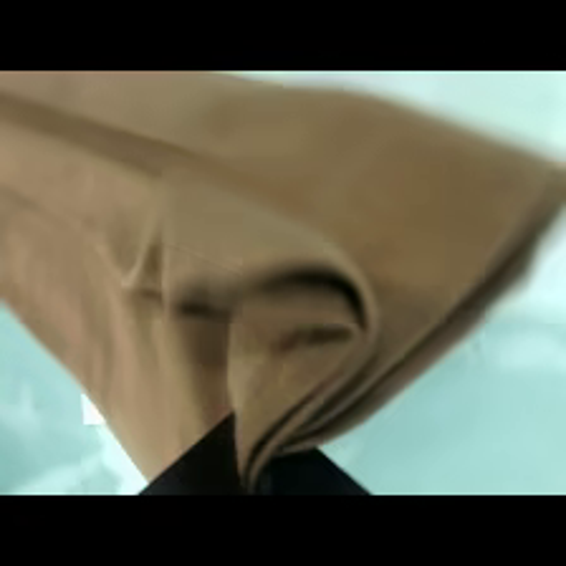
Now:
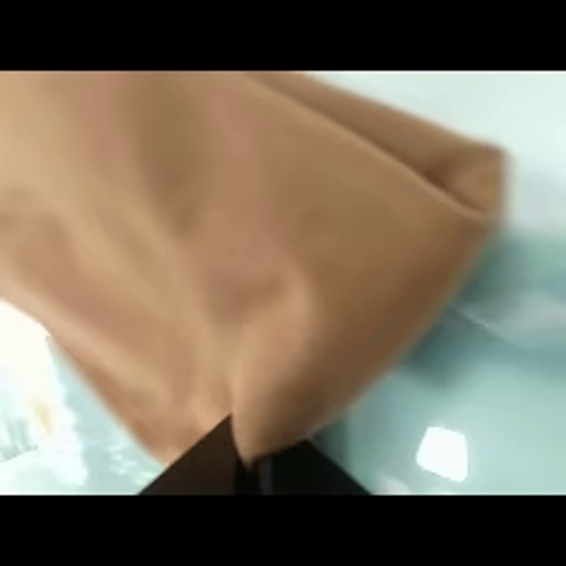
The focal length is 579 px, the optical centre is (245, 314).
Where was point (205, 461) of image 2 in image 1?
on the gripper
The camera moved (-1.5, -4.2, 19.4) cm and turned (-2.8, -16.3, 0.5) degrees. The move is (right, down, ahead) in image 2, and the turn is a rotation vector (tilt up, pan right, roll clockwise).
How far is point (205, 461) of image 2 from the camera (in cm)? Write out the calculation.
Same point in image 1: it moves with the camera, so can't triangulate
Estimated depth ≈ 14.8 cm
